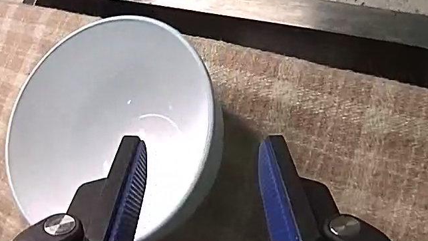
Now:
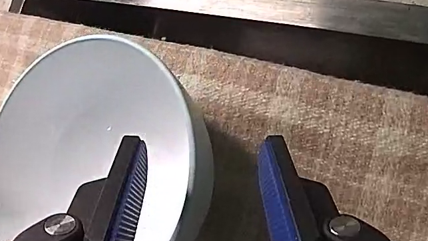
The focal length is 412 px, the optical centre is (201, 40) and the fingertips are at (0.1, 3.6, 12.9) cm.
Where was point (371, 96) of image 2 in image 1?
[360, 82]
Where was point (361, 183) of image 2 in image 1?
[351, 158]
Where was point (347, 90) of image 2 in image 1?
[340, 76]
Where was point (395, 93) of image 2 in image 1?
[381, 80]
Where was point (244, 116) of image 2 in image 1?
[249, 98]
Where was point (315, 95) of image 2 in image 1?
[312, 80]
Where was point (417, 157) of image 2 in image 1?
[400, 134]
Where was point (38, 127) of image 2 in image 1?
[56, 104]
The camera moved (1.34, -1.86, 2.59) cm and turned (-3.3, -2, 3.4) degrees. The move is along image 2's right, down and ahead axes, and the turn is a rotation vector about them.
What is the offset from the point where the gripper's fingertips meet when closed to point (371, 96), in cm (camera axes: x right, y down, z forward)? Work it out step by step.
In image 1: (360, 82)
Lens distortion: significant, but it mostly cancels in the depth
Corrected for the turn = (360, 82) rotated by (3.3, 2, -3.4) degrees = (378, 49)
Shift in y = 49 - 96 = -47 px
Pixels from centre = 49 - 40 = 9 px
Depth = (focal length × move down - pixels from centre × move ahead) / shift = (412 × (-1.86) - 9 × 2.59) / (-47) = (-766.32 - 23.31) / (-47) = -789.63 / (-47) = 16.8 cm
Right of the camera ≈ 7.4 cm
Down from the camera ≈ 2.4 cm
Offset = (right, down, depth) - fingertips = (7.4, 2.4, 16.8) - (0.1, 3.6, 12.9) = (7.3, -1.2, 3.9) cm
Would closing now pinch that exact spot? no
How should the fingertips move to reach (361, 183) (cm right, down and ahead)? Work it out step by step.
In image 1: (351, 158)
Lens distortion: too large to triangulate
Estimated depth ≈ 15.3 cm
Right of the camera ≈ 6.6 cm
Down from the camera ≈ 5.9 cm
Offset = (right, down, depth) - fingertips = (6.6, 5.9, 15.3) - (0.1, 3.6, 12.9) = (6.5, 2.3, 2.4) cm
Would closing now pinch that exact spot? no
